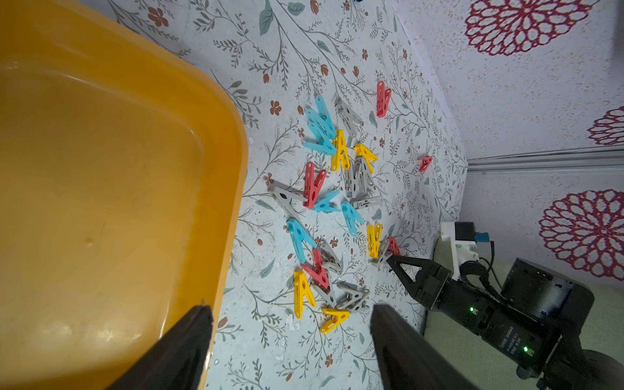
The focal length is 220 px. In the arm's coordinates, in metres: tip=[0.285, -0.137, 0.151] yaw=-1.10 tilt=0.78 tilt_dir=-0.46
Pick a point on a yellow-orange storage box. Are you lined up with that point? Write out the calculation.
Yellow-orange storage box: pixel (101, 168)
Where the gripper would land if lowered vertically: (225, 263)
Error right in the picture ≈ -0.071 m
Error up in the picture ≈ 0.066 m
Picture right, in the arm's axes = (cos(yaw), sin(yaw)) = (cos(-1.10), sin(-1.10)) = (0.454, -0.891)
Picture up, in the arm's axes = (-sin(yaw), cos(yaw)) = (0.891, 0.454)
Move = error right * picture right + error up * picture up = -0.071 * (0.454, -0.891) + 0.066 * (0.891, 0.454) = (0.027, 0.093) m
Target = tip + move = (0.285, -0.137) + (0.027, 0.093) = (0.312, -0.044) m
Length of the move = sqrt(0.027^2 + 0.093^2) = 0.097 m
Lined up (within 0.02 m)? 0.097 >= 0.02, so no
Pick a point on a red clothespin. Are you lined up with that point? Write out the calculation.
Red clothespin: pixel (393, 245)
Where the gripper would land if lowered vertically: (225, 263)
Error right in the picture ≈ 0.370 m
Error up in the picture ≈ -0.062 m, ignoring height (the point only appears above the landing spot because of the viewpoint)
Picture right, in the arm's axes = (cos(yaw), sin(yaw)) = (cos(-1.10), sin(-1.10)) = (0.454, -0.891)
Picture up, in the arm's axes = (-sin(yaw), cos(yaw)) = (0.891, 0.454)
Move = error right * picture right + error up * picture up = 0.370 * (0.454, -0.891) + (-0.062) * (0.891, 0.454) = (0.113, -0.358) m
Target = tip + move = (0.285, -0.137) + (0.113, -0.358) = (0.398, -0.495) m
Length of the move = sqrt(0.113^2 + (-0.358)^2) = 0.375 m
Lined up (within 0.02 m)? 0.375 >= 0.02, so no
